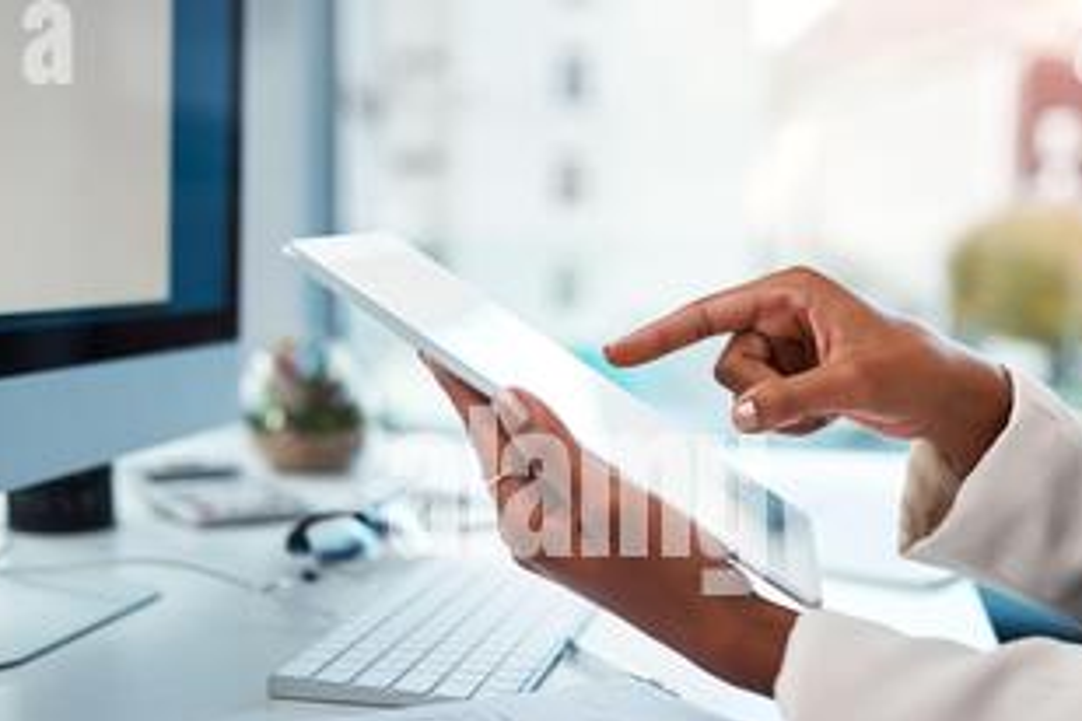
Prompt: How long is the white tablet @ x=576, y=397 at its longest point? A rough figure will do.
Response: 0.27 metres

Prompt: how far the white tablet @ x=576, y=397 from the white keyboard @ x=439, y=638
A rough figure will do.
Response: 0.13 metres

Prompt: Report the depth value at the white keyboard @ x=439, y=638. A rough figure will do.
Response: 1.05 metres

